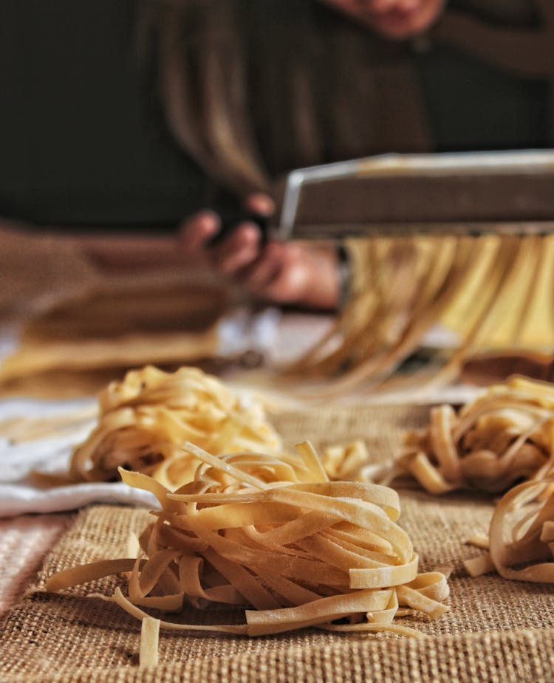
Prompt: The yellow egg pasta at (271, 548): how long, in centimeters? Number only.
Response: 13.5

